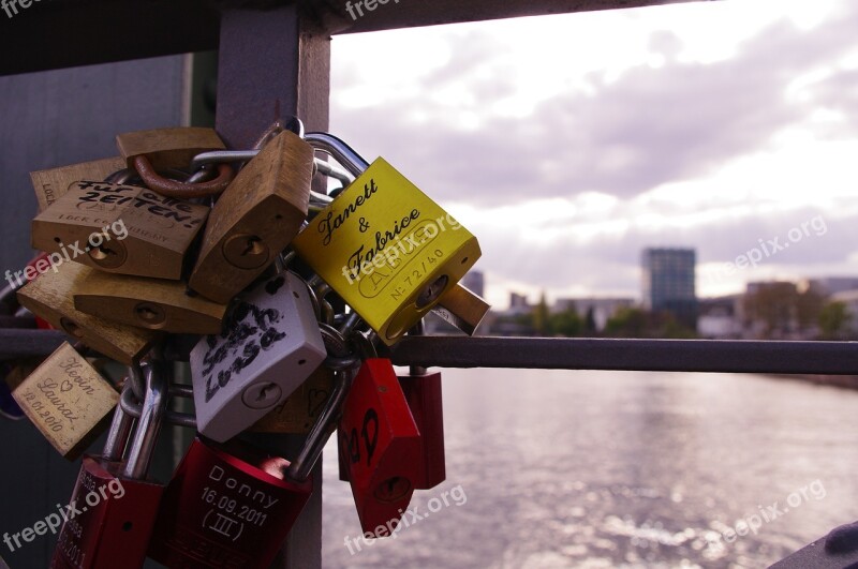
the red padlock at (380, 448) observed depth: 0.23 m
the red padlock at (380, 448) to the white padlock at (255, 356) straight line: 0.04 m
